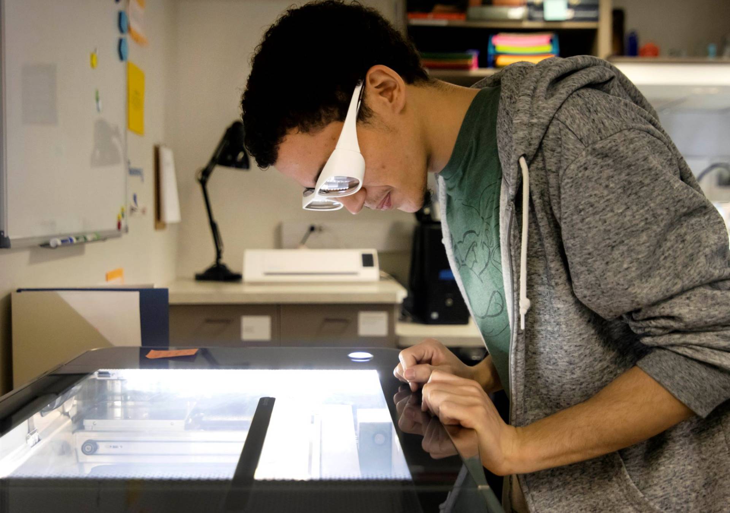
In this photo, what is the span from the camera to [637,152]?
2.05 feet

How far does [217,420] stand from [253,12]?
2512 millimetres

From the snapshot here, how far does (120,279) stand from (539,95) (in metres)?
1.59

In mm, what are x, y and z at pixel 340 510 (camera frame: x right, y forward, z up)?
(-17, 403, -177)

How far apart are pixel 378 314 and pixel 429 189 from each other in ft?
3.77

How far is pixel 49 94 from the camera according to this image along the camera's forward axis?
1.29 m

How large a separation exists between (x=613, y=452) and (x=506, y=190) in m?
0.35

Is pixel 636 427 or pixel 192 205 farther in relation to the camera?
pixel 192 205

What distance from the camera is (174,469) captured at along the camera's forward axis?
46cm

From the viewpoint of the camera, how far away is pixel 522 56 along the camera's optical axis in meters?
2.48

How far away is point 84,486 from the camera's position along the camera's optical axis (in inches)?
16.7

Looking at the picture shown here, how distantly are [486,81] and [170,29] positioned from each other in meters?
2.10

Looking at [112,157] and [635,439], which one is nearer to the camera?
[635,439]

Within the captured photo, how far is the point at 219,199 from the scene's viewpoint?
2.78 meters

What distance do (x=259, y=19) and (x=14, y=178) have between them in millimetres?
1866

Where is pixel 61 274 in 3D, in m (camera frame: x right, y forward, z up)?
(-0.75, 1.42, -0.04)

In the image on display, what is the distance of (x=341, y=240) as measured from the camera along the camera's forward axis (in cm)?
280

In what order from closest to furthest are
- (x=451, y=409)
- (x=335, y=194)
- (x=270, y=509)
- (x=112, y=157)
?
(x=270, y=509)
(x=451, y=409)
(x=335, y=194)
(x=112, y=157)

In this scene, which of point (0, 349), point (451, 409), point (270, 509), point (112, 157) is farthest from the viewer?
point (112, 157)

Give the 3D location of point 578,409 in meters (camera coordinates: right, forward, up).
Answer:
(0.24, 0.66, -0.17)

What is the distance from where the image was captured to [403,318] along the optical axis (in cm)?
251

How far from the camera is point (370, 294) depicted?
81.4 inches

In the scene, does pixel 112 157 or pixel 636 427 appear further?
pixel 112 157
